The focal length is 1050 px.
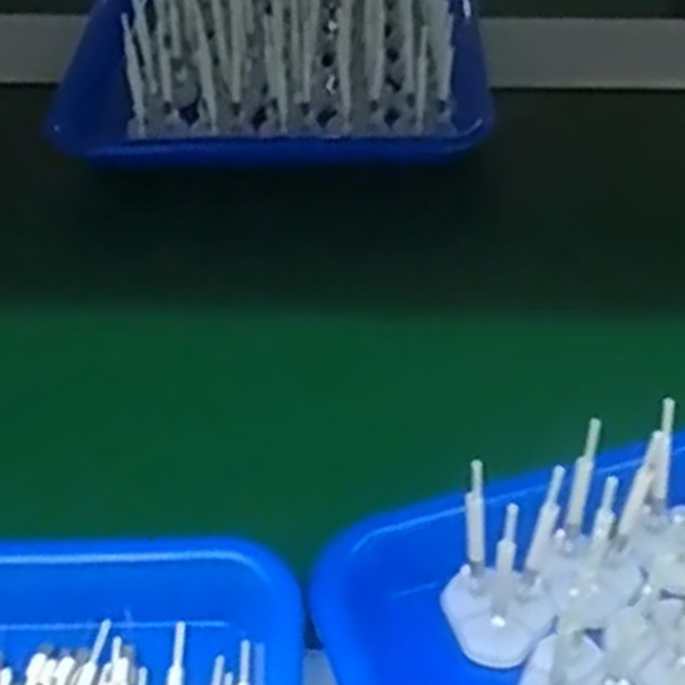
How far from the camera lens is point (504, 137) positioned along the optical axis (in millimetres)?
739

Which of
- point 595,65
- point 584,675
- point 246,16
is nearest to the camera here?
point 584,675

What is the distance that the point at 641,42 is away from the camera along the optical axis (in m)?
0.714

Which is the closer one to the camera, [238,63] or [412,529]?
[412,529]

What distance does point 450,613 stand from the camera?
36.9 centimetres

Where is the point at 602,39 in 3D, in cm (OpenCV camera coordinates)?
(17.8, -20.8, 71.6)

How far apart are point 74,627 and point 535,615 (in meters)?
0.163

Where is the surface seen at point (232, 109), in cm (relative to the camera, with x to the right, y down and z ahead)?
(-6.2, -13.1, 59.0)

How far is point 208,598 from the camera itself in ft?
1.248

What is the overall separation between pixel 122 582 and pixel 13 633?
0.042 meters

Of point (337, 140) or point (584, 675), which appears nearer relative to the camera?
point (584, 675)

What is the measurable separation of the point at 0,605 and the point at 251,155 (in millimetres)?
291

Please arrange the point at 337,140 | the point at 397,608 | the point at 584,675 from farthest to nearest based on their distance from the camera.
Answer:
1. the point at 337,140
2. the point at 397,608
3. the point at 584,675

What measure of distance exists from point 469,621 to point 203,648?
9.3 centimetres

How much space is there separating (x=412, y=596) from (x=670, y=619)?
0.089 m

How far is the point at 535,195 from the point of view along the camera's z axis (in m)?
0.786

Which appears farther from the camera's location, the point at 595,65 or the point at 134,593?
the point at 595,65

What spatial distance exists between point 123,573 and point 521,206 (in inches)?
19.70

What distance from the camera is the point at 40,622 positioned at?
0.381 meters

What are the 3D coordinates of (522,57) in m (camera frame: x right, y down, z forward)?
(0.119, -0.188, 0.692)

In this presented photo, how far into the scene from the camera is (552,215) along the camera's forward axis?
80.5 cm

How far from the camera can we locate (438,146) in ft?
1.932

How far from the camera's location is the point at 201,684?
0.360 m
